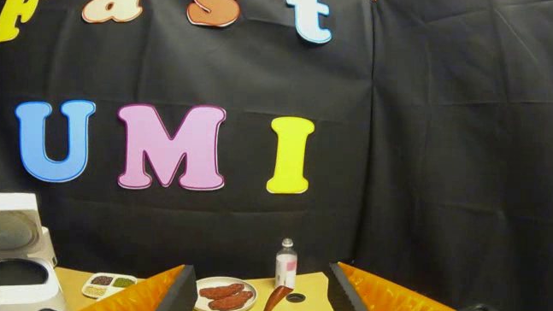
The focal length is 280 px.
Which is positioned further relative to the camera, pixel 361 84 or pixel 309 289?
pixel 361 84

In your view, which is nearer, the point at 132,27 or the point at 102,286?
the point at 102,286

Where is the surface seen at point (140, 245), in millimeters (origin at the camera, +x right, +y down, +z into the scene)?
(-453, 351, 797)

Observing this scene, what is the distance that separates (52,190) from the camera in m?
0.684

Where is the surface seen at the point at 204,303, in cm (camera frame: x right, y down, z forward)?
(-18.2, 44.7, 60.6)

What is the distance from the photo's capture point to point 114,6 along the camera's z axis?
708mm

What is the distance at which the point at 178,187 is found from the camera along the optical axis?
33.03 inches

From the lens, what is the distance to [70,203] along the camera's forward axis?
0.715 metres

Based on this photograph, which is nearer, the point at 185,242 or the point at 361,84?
the point at 185,242

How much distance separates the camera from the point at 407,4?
3.216 feet

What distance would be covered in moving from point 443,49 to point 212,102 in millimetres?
907

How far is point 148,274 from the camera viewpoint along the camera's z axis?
802 mm

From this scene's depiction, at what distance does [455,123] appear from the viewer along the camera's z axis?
2.638 ft

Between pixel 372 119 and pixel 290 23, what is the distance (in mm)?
561

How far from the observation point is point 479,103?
728 millimetres

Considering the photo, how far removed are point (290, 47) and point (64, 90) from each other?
84.3cm

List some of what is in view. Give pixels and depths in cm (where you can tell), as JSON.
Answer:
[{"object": "wooden spoon", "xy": [276, 300], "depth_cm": 44.3}, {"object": "rice cooker", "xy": [13, 278]}]

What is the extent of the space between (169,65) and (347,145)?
734 mm
